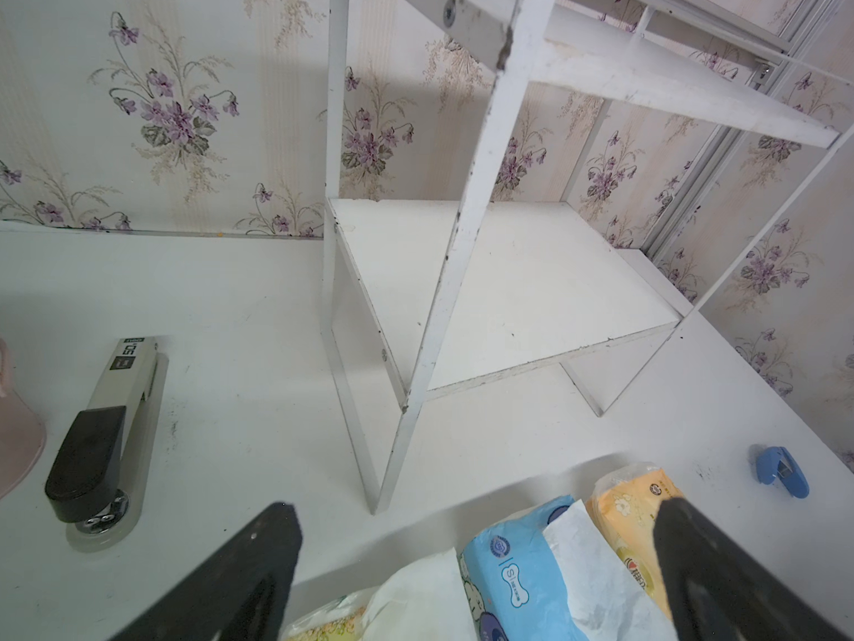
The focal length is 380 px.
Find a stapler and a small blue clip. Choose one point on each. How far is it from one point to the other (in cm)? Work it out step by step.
Stapler: at (95, 484), depth ≈ 23.1 cm
Small blue clip: at (774, 464), depth ≈ 47.2 cm
Offset across the image ≈ 61.5 cm
Depth offset = 47.2 - 23.1 = 24.1 cm
Distance = √(offset across the image² + depth offset²) = √(61.5² + 24.1²) = 66.1 cm
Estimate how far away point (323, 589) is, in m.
0.273
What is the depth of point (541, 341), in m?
0.282
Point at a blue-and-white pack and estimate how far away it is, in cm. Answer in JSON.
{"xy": [514, 584], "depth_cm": 25.9}
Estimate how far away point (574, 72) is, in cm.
12.2
